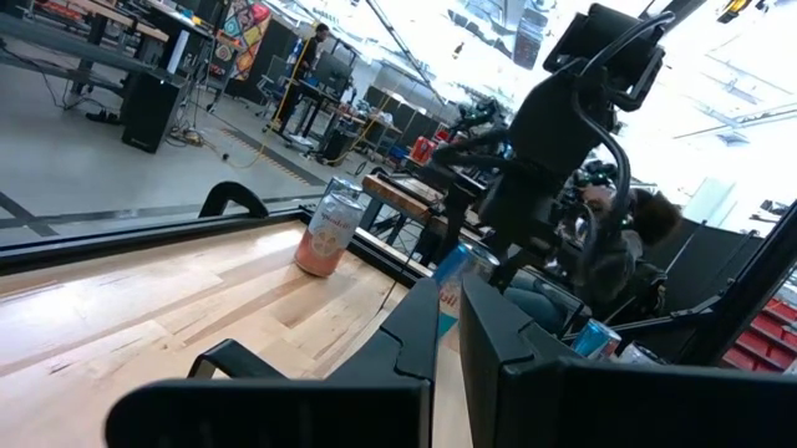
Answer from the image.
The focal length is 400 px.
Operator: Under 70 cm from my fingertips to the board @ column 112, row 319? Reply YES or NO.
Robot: YES
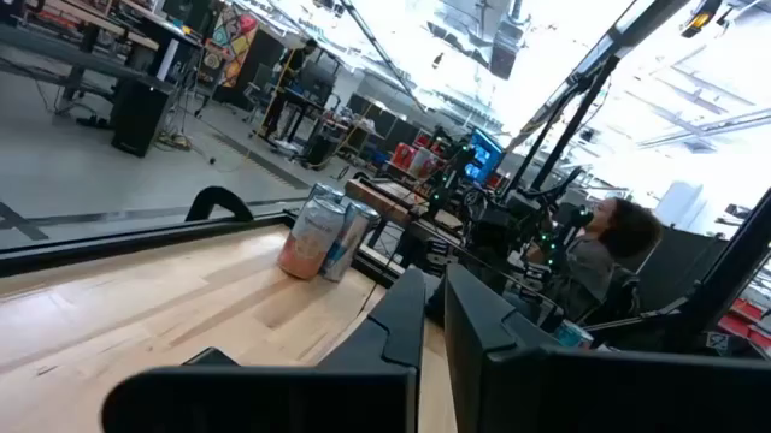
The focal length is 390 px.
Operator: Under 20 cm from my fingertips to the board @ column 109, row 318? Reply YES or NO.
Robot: NO
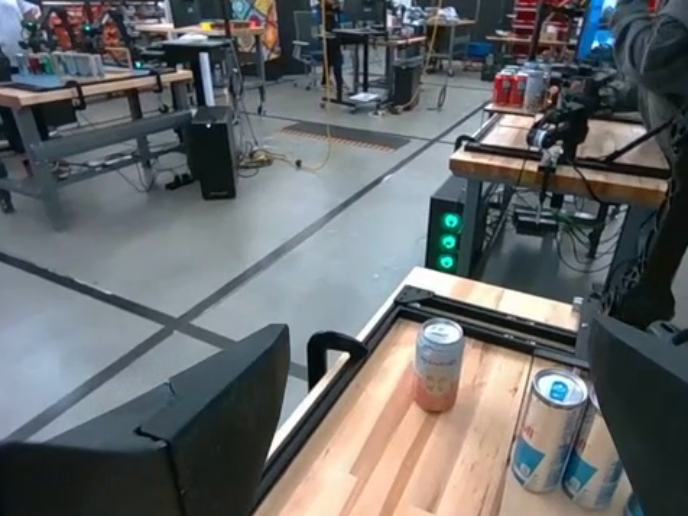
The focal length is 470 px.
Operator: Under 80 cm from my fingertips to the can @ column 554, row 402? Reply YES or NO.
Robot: YES
